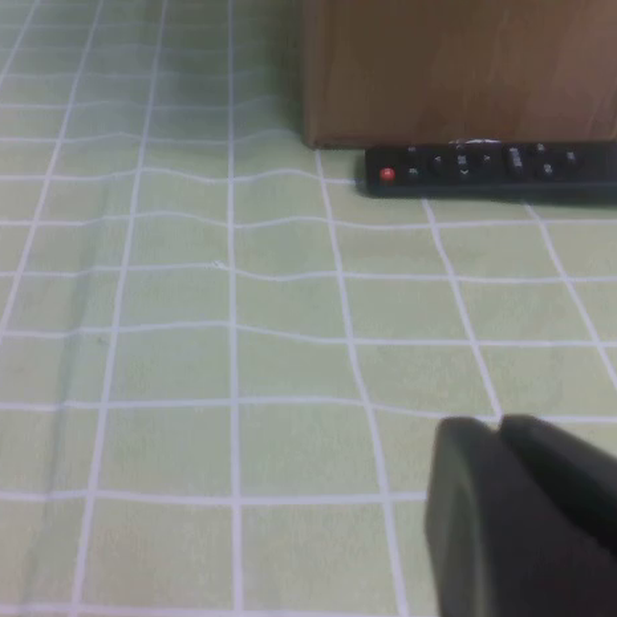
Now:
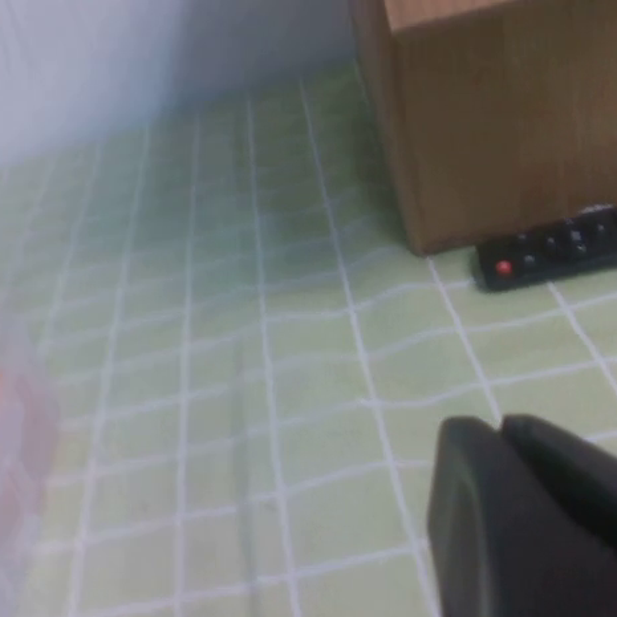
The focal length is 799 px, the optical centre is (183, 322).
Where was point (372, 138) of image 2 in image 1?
[290, 30]
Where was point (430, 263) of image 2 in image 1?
[318, 156]
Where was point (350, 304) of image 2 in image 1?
[231, 175]
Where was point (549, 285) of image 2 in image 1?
[424, 202]
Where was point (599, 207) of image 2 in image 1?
[488, 141]
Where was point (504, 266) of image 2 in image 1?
[388, 173]
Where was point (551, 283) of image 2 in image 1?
[425, 200]
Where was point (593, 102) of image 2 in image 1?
[519, 30]
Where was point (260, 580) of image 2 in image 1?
[71, 403]
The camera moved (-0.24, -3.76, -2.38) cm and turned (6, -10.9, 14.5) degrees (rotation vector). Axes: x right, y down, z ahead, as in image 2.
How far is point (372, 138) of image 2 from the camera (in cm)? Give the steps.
In image 1: (290, 30)
Lens distortion: small
With the camera's turn undone = (290, 30) rotated by (-6, 10.9, -14.5) degrees = (375, 76)
Shift in y = 76 − 138 = -62 px
Pixels from centre = 76 − 322 = -246 px
Depth = (focal length × move down − pixels from centre × move ahead) / shift = (799 × (-3.76) − (-246) × (-2.38)) / (-62) = (-3004.24 − 585.48) / (-62) = -3589.72 / (-62) = 57.9 cm
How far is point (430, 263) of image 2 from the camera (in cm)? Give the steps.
In image 1: (318, 156)
Lens distortion: small
With the camera's turn undone = (318, 156) rotated by (-6, 10.9, -14.5) degrees = (438, 187)
Shift in y = 187 − 263 = -76 px
Pixels from centre = 187 − 322 = -135 px
Depth = (focal length × move down − pixels from centre × move ahead) / shift = (799 × (-3.76) − (-135) × (-2.38)) / (-76) = (-3004.24 − 321.3) / (-76) = -3325.54 / (-76) = 43.8 cm
